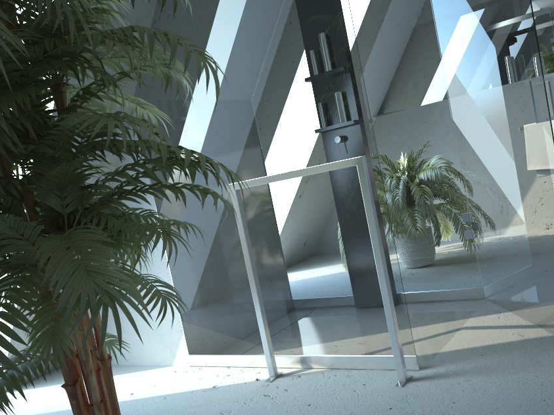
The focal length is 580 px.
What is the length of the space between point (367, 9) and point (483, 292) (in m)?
1.65

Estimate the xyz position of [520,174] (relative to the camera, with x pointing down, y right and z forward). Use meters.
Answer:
(-0.13, 0.99, 2.36)

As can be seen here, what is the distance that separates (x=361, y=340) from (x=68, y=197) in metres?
1.43

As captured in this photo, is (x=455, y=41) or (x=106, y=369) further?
(x=455, y=41)

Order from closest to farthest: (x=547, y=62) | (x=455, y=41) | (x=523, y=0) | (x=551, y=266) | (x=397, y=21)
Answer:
(x=523, y=0)
(x=551, y=266)
(x=455, y=41)
(x=397, y=21)
(x=547, y=62)

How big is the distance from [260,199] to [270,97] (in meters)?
0.44

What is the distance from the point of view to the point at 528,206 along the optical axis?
234 centimetres

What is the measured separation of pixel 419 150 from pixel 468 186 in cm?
33

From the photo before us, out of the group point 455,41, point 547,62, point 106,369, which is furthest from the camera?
point 547,62

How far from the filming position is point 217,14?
253cm

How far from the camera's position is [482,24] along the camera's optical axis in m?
2.44

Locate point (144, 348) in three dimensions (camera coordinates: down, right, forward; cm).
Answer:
(76, -71, 311)

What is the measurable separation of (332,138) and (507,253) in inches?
40.2

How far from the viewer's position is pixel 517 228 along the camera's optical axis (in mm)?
2486

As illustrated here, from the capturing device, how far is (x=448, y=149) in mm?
3072

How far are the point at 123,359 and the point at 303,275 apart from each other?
1.35 m

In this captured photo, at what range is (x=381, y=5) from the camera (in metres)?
3.16

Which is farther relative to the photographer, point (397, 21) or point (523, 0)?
point (397, 21)

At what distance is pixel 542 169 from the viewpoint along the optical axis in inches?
85.1

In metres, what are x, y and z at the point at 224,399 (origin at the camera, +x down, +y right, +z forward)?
(0.79, -0.22, 2.37)

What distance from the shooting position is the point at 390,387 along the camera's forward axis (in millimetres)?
2139

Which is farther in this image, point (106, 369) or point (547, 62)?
point (547, 62)

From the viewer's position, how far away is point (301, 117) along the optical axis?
2374mm
